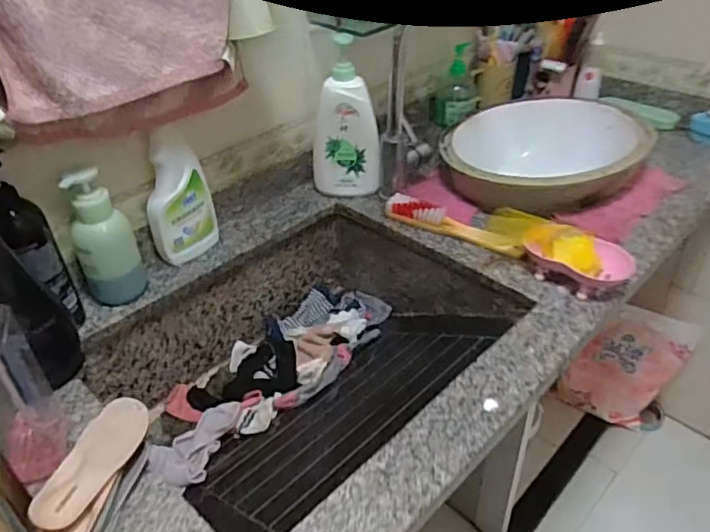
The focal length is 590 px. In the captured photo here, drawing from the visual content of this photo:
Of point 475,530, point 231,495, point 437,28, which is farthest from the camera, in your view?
point 475,530

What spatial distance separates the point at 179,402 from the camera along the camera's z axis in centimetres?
92.7

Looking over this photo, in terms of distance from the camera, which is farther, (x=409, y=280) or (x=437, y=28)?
(x=437, y=28)

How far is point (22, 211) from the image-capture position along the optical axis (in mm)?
692

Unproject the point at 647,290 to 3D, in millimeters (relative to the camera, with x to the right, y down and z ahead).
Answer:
(704, 60, 1418)

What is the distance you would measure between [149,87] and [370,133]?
0.376 metres

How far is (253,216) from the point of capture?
1.008 metres

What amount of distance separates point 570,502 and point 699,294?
0.572 meters

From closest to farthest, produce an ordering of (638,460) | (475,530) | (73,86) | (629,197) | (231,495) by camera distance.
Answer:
(73,86)
(231,495)
(629,197)
(475,530)
(638,460)

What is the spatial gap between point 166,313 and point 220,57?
0.376 meters

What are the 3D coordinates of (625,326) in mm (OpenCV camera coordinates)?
(650, 145, 1415)

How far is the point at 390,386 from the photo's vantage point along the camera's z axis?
808mm

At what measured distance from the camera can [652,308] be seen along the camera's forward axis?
1.422 m

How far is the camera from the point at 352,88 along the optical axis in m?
0.929

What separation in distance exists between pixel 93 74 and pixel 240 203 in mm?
364

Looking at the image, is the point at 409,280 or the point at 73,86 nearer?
the point at 73,86

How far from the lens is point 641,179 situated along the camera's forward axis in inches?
41.72

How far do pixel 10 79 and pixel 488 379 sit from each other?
61.3 centimetres

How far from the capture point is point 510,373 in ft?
2.304

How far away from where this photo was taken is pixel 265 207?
1023mm

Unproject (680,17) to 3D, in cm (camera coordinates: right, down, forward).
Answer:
(62.4, -47.6, 112.8)

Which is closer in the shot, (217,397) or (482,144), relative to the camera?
(217,397)

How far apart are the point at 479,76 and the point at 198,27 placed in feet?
2.408
